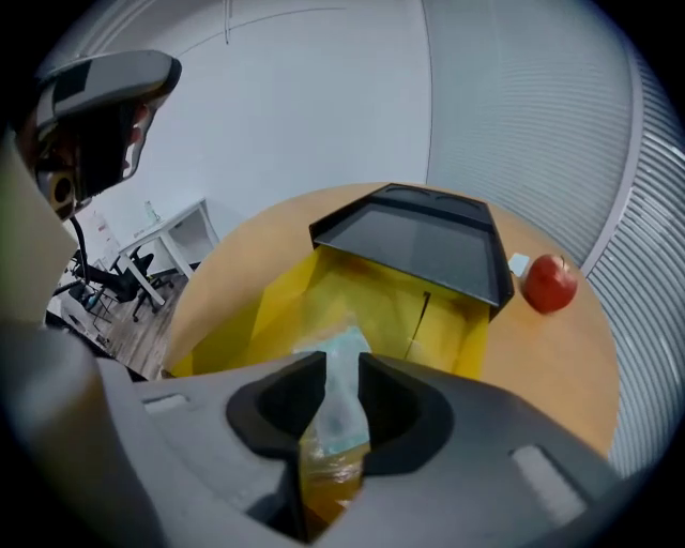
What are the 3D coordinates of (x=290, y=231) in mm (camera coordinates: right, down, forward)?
(-128, -101, 370)

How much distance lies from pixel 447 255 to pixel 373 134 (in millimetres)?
1204

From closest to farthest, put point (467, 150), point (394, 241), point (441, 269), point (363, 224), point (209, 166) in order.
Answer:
point (441, 269) < point (394, 241) < point (363, 224) < point (467, 150) < point (209, 166)

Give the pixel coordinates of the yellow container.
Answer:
(269,309)

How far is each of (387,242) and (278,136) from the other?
127.5cm

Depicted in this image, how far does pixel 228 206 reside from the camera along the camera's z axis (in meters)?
1.078

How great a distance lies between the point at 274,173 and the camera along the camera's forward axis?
3.449ft

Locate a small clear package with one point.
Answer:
[343,370]

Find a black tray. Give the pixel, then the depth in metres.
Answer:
[417,241], 0.170 metres

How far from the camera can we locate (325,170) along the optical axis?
1.068 m

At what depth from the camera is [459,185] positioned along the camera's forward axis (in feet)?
2.509

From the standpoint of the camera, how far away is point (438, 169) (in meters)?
0.915

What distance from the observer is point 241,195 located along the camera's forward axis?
1.064 metres

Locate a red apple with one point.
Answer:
[551,283]

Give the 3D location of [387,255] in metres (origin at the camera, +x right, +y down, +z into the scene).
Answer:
(0.044, -0.019, 0.159)

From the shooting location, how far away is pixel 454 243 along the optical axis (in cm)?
16.7

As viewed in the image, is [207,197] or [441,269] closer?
[441,269]

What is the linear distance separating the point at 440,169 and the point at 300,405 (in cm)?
131.7

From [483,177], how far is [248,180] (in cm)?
149.5

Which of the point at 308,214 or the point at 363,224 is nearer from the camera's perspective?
the point at 363,224

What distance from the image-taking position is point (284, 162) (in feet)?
3.303
